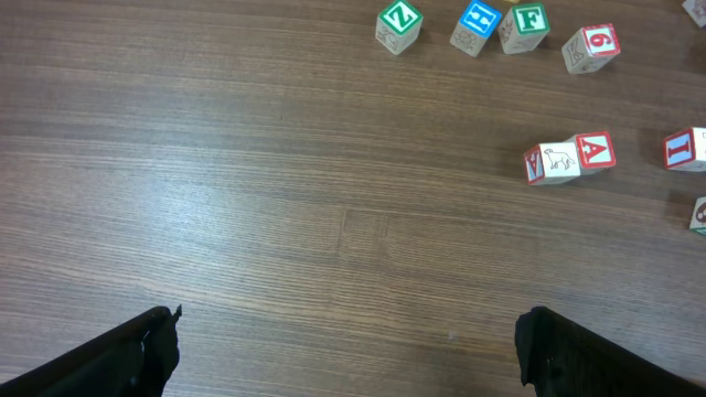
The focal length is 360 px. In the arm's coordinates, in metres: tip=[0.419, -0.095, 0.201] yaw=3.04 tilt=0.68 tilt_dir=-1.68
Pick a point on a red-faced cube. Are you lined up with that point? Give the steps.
Red-faced cube: pixel (685, 145)
Spot straight below the gripper: (351, 294)
Offset right in the picture ≈ 0.282 m
Offset up in the picture ≈ 0.124 m
Picture right, in the arm's axes = (cos(yaw), sin(yaw)) = (cos(3.04), sin(3.04)) = (-0.995, 0.101)
Picture up, in the arm's axes = (-sin(yaw), cos(yaw)) = (-0.101, -0.995)
Move = offset right * picture right + offset up * picture up = 0.282 * (-0.995, 0.101) + 0.124 * (-0.101, -0.995) = (-0.293, -0.095) m
Goal = tip + move = (0.419, -0.095) + (-0.293, -0.095) = (0.126, -0.190) m
Length of the move = sqrt((-0.293)^2 + (-0.095)^2) = 0.308 m
Lined up (within 0.02 m)? 0.308 >= 0.02, so no
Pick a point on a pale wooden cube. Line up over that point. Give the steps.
Pale wooden cube: pixel (553, 169)
Spot straight below the gripper: (351, 294)
Offset right in the picture ≈ 0.163 m
Offset up in the picture ≈ 0.100 m
Picture right, in the arm's axes = (cos(yaw), sin(yaw)) = (cos(3.04), sin(3.04)) = (-0.995, 0.101)
Picture up, in the arm's axes = (-sin(yaw), cos(yaw)) = (-0.101, -0.995)
Move = offset right * picture right + offset up * picture up = 0.163 * (-0.995, 0.101) + 0.100 * (-0.101, -0.995) = (-0.172, -0.083) m
Goal = tip + move = (0.419, -0.095) + (-0.172, -0.083) = (0.247, -0.178) m
Length of the move = sqrt((-0.172)^2 + (-0.083)^2) = 0.191 m
Lined up before moving (within 0.02 m)? 0.191 >= 0.02, so no
